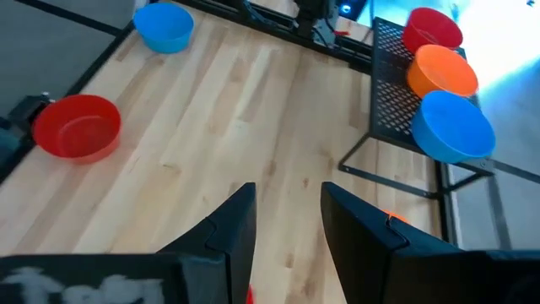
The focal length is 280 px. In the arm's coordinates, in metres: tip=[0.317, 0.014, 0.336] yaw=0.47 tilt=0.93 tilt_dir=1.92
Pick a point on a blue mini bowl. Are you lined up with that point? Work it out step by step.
Blue mini bowl: at (452, 130)
Where the gripper would land if it went straight down: (236, 287)
Gap right in the picture ~ 0.326 m
Gap up in the picture ~ 0.220 m
Picture right, in the arm's axes = (cos(yaw), sin(yaw)) = (cos(0.47), sin(0.47)) = (0.892, 0.453)
Picture up, in the arm's axes = (-sin(yaw), cos(yaw)) = (-0.453, 0.892)
Move = gap right * picture right + gap up * picture up = 0.326 * (0.892, 0.453) + 0.220 * (-0.453, 0.892) = (0.191, 0.344) m
Target = tip + move = (0.317, 0.014) + (0.191, 0.344) = (0.508, 0.358) m
Length of the move = sqrt(0.191**2 + 0.344**2) = 0.393 m
Lined up (within 0.02 m)? 0.393 >= 0.02, so no
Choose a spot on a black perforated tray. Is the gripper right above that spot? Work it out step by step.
Black perforated tray: at (394, 100)
Where the gripper would land if it went straight down: (236, 287)
Gap right in the picture ~ 0.244 m
Gap up in the picture ~ 0.280 m
Picture right, in the arm's axes = (cos(yaw), sin(yaw)) = (cos(0.47), sin(0.47)) = (0.892, 0.453)
Picture up, in the arm's axes = (-sin(yaw), cos(yaw)) = (-0.453, 0.892)
Move = gap right * picture right + gap up * picture up = 0.244 * (0.892, 0.453) + 0.280 * (-0.453, 0.892) = (0.091, 0.360) m
Target = tip + move = (0.317, 0.014) + (0.091, 0.360) = (0.408, 0.374) m
Length of the move = sqrt(0.091**2 + 0.360**2) = 0.371 m
Lined up (within 0.02 m)? 0.371 >= 0.02, so no
